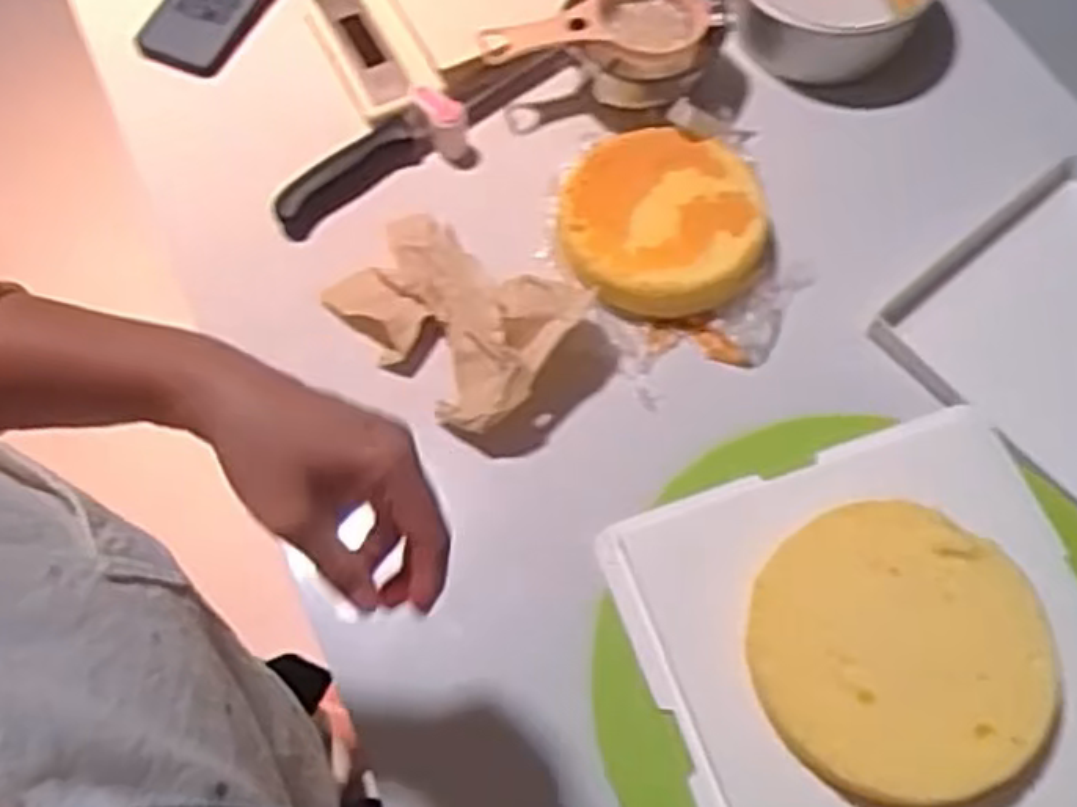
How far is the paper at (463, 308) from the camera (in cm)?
75.7
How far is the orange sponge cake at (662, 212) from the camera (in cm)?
78.3
